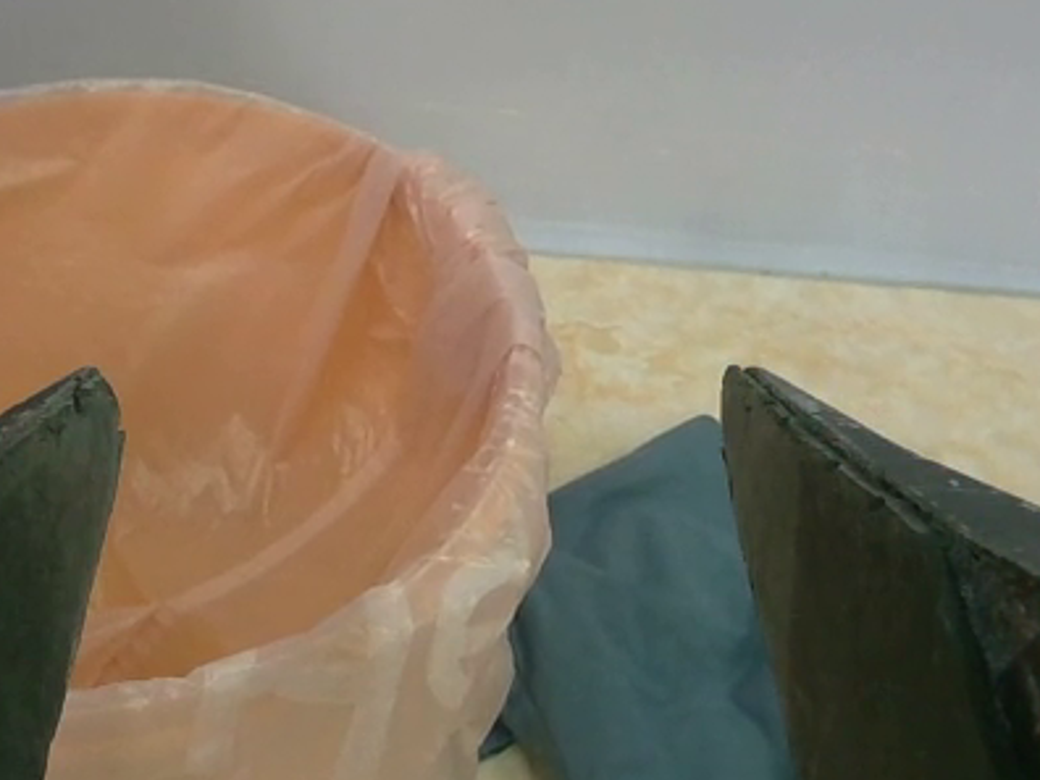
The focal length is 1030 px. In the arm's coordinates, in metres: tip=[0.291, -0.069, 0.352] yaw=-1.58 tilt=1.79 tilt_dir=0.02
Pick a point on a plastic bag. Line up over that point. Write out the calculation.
Plastic bag: pixel (305, 311)
Going straight down, the gripper lands at: (358, 778)
Offset right in the image ≈ -0.028 m
Offset up in the image ≈ 0.194 m
Image right, in the arm's axes = (cos(yaw), sin(yaw)) = (cos(-1.58), sin(-1.58)) = (-0.009, -1.000)
Image up, in the arm's axes = (-sin(yaw), cos(yaw)) = (1.000, -0.009)
Move = offset right * image right + offset up * image up = -0.028 * (-0.009, -1.000) + 0.194 * (1.000, -0.009) = (0.194, 0.026) m
Goal = tip + move = (0.291, -0.069) + (0.194, 0.026) = (0.485, -0.043) m
Distance to move = sqrt(0.194^2 + 0.026^2) = 0.196 m
Lined up before the move (within 0.02 m)? 0.196 >= 0.02, so no
